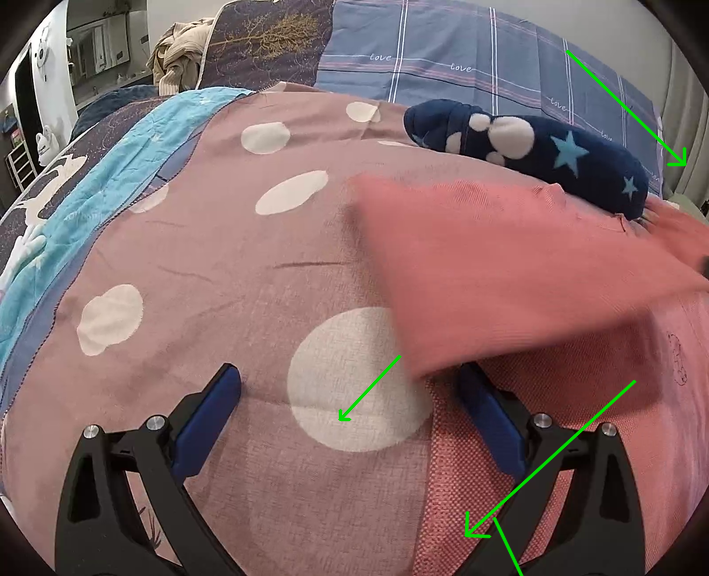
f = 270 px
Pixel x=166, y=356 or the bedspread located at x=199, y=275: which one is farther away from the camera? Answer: The bedspread located at x=199, y=275.
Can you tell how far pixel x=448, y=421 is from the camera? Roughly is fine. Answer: Approx. 10 cm.
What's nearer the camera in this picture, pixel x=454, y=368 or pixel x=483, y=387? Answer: Pixel x=483, y=387.
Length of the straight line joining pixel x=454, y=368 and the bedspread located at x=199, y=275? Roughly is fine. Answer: Approx. 16 cm.
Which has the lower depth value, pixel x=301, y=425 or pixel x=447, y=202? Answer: Pixel x=301, y=425.
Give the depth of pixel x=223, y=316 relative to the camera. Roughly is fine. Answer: Approx. 14 cm.
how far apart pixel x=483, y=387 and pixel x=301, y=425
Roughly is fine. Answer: Approx. 7 cm.
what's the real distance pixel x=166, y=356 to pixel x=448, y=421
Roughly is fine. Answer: Approx. 15 cm.
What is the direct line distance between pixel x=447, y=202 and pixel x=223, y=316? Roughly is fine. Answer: Approx. 17 cm.
